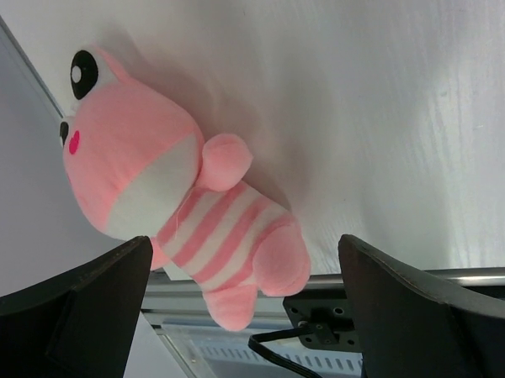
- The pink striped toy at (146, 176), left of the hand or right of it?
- Going by the photo, left.
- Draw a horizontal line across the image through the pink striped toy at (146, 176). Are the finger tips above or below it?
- In the image, the finger tips are below the pink striped toy at (146, 176).
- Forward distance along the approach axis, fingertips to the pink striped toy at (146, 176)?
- About 45 millimetres.
